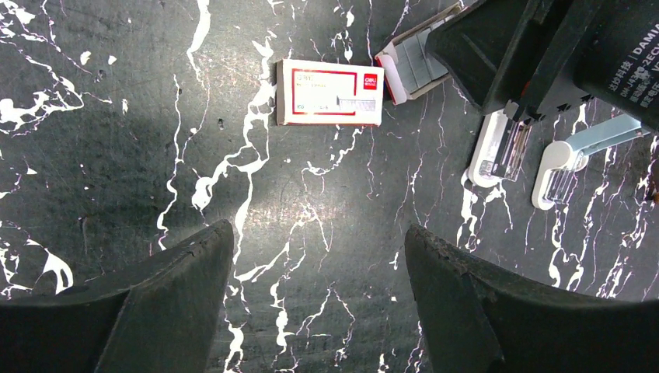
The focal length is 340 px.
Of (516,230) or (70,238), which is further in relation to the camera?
(516,230)

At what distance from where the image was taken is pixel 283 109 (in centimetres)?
20.2

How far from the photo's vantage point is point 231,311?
230 millimetres

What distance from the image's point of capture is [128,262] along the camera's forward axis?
19.8 centimetres

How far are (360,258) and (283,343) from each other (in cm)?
8.6

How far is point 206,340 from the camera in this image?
0.381 ft

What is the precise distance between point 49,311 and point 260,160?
17.1cm

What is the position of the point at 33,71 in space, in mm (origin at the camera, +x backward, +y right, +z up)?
(-164, -143, 58)

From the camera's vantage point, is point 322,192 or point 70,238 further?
point 322,192

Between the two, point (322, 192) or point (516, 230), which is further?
point (516, 230)

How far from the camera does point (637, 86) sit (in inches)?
5.16

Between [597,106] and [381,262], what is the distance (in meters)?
0.280

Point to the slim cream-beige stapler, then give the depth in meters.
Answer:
(497, 148), 0.271 meters

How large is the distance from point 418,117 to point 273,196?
12.6 cm

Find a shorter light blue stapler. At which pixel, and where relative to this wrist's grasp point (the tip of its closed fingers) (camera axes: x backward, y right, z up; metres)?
(579, 152), offset (-0.152, 0.235, 0.051)

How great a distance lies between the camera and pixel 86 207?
184 millimetres

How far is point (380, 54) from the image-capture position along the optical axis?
0.741 ft

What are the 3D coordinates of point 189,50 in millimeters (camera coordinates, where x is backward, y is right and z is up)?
(-188, -76, 79)

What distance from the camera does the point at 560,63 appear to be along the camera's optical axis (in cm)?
14.3
